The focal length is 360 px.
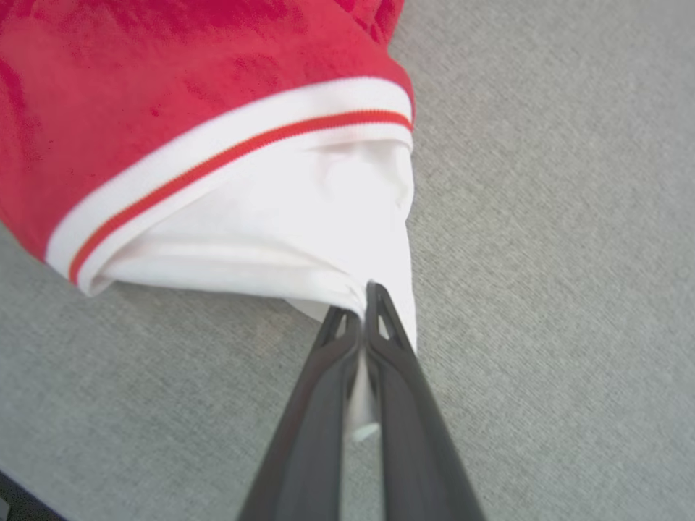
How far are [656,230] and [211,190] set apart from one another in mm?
221

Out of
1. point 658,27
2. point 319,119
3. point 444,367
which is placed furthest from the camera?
point 658,27

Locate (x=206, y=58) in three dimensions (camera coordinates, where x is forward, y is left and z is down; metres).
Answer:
(0.127, 0.051, -0.074)

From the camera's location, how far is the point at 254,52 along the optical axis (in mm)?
128

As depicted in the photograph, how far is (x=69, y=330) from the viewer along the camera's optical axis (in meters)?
0.13

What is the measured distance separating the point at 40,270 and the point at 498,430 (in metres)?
0.20

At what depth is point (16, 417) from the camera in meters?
0.13

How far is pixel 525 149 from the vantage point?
169 millimetres

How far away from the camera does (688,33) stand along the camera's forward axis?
8.53 inches

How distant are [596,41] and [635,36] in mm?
35

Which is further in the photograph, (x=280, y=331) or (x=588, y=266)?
(x=588, y=266)

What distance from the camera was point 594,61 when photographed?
18.7 cm

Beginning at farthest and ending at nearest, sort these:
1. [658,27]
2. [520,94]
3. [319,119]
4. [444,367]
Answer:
1. [658,27]
2. [520,94]
3. [444,367]
4. [319,119]

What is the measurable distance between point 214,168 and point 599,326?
0.18m

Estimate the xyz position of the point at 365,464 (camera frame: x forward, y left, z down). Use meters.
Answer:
(0.140, -0.007, 0.081)

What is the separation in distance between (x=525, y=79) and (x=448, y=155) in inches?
2.43

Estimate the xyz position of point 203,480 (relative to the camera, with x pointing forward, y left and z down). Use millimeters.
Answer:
(137, 56, 86)

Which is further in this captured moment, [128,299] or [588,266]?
[588,266]

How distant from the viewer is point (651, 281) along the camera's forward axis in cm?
18.0

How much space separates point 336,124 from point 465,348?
0.11 m

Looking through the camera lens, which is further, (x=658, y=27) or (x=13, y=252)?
(x=658, y=27)

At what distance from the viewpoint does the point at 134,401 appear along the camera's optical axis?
0.13 metres

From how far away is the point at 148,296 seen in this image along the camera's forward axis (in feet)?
0.44
